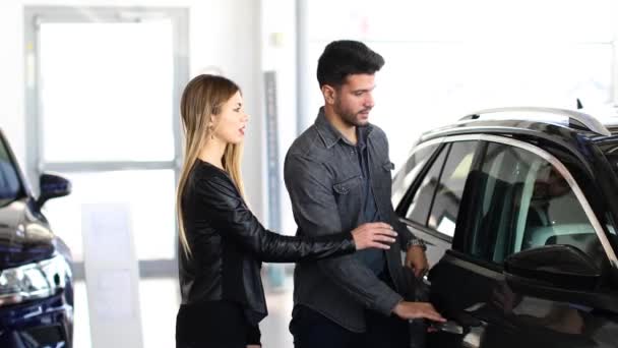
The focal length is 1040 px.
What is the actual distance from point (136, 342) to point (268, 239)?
2466mm

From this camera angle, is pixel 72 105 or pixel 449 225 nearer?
pixel 449 225

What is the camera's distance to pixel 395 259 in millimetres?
3031

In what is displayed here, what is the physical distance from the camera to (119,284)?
521 centimetres

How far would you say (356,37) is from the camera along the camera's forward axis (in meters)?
9.63

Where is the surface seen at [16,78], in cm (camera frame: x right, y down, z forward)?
(-254, -83, 909)

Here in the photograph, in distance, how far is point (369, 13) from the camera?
9586 mm

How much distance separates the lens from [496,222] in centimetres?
286

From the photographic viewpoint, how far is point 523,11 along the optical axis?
31.6 feet

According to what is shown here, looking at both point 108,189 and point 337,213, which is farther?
point 108,189

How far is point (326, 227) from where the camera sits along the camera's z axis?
2906 millimetres

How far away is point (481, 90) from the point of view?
9.70 m

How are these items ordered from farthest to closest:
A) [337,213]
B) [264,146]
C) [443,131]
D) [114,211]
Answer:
[264,146], [114,211], [443,131], [337,213]

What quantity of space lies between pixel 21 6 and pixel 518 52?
14.7ft

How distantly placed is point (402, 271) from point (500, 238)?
1.16ft

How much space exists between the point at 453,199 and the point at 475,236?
318mm

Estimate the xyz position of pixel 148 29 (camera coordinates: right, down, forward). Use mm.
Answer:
(-1435, -1298, 9359)

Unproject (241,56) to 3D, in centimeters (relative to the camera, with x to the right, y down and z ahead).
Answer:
(-60, -105, 933)

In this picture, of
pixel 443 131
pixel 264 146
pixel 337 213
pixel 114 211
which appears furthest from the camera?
pixel 264 146

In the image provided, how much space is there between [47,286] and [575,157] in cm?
249

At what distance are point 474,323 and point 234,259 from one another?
0.64 m

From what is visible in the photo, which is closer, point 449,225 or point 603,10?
point 449,225

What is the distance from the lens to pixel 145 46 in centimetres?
938
